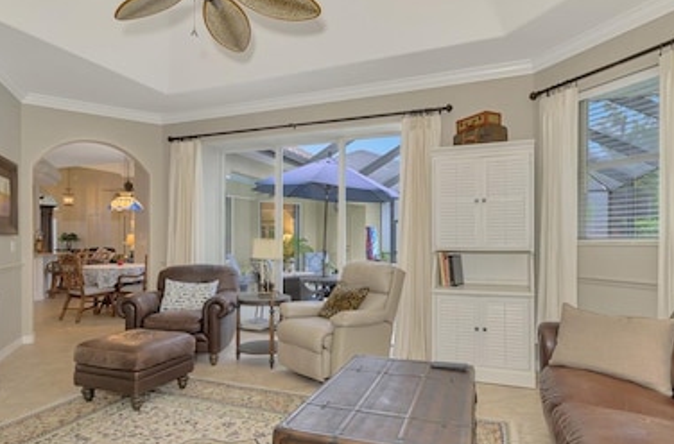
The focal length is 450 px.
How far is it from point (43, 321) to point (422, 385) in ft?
21.4

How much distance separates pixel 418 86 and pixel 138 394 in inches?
153

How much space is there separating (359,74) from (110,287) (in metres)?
5.15

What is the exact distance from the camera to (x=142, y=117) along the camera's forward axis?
5.90m

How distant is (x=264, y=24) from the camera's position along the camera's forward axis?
4.45 m

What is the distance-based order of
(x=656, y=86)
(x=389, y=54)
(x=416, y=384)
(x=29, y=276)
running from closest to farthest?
(x=416, y=384), (x=656, y=86), (x=389, y=54), (x=29, y=276)

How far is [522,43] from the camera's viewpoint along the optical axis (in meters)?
4.01

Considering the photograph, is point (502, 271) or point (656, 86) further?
point (502, 271)

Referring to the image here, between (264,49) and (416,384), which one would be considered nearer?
(416,384)

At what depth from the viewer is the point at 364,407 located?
6.09 feet

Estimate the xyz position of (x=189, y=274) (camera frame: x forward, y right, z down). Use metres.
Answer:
(4.98, -1.68, 0.61)

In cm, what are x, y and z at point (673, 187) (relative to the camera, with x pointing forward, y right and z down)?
(304, 223, -23)

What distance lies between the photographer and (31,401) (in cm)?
326

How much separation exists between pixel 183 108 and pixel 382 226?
9.75ft

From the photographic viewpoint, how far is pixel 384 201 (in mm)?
5470

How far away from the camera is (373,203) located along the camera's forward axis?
18.2ft

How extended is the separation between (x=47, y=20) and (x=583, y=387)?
4.77m

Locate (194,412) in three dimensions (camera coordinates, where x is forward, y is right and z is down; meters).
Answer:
(3.09, -1.02, 1.36)

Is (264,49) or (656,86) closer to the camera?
(656,86)

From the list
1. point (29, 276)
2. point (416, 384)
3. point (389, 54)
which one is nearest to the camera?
point (416, 384)

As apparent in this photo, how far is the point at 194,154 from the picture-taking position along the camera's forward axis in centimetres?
579

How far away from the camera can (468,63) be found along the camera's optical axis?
175 inches

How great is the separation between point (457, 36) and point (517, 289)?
2.30 m
